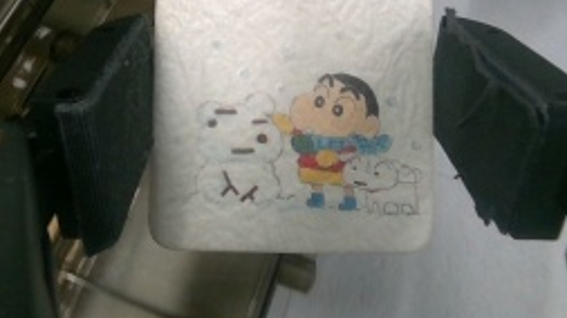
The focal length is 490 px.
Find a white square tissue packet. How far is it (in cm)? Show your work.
Position in the image: (287, 39)
Edges: (156, 108), (431, 116)
Apparent size = sqrt((431 - 156)**2 + (116 - 108)**2) = 275 px
Physical size ~ 5.2 cm
Distance from the camera = focal length * physical size / apparent size = 490 * 5.2 / 275 = 9.3 cm
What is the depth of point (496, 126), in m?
0.08
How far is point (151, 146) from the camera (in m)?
0.09
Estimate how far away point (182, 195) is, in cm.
8.9
